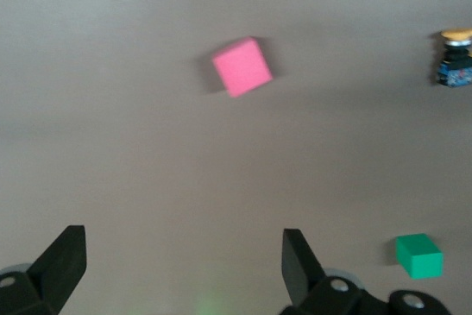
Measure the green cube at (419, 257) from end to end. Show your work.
Actual size: about 7.3 cm
Edge pixels: (419, 234), (419, 278)
Apparent size = 278 - 234 = 44 px
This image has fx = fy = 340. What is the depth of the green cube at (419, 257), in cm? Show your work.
Distance = focal length * actual size / apparent size = 340 * 7.3 / 44 = 56.4 cm
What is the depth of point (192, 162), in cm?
56.0
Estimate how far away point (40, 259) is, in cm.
12.0
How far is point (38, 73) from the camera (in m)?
0.517
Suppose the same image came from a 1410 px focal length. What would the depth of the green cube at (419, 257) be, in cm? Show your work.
Distance = focal length * actual size / apparent size = 1410 * 7.3 / 44 = 233.9 cm
